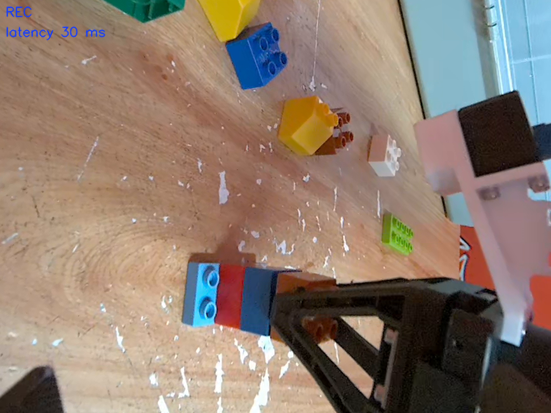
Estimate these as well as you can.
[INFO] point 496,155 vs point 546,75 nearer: point 496,155
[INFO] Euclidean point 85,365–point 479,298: 175 mm
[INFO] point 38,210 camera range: 178 mm
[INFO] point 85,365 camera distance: 200 mm
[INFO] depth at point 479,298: 190 mm
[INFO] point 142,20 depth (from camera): 214 mm
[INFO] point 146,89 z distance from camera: 220 mm
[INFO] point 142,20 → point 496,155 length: 184 mm
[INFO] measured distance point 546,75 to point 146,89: 481 mm
